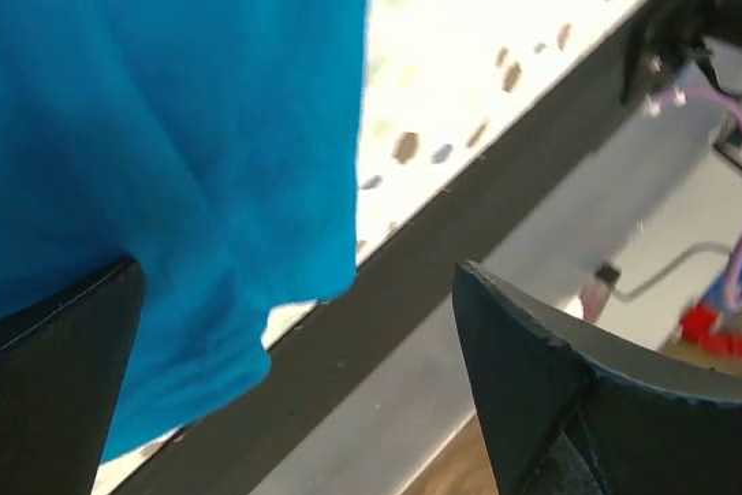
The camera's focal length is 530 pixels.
- how far till the fingertips are even with the blue cloth at pixel x=122, y=30
1: 0.034 m 2: 0.021 m
- 2
- Can you see if the blue cloth at pixel x=122, y=30 is left of the fingertips?
1: No 2: Yes
- 2
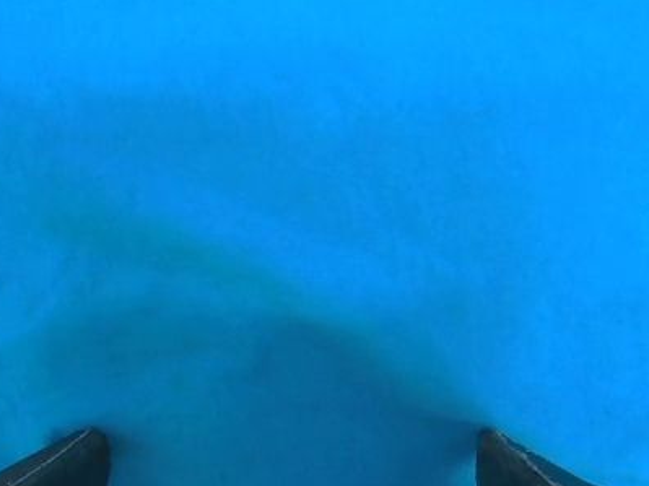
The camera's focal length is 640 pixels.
- how far till the fingertips are even with the blue cloth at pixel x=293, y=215
1: 0.010 m 2: 0.067 m 3: 0.019 m 4: 0.036 m
- 4
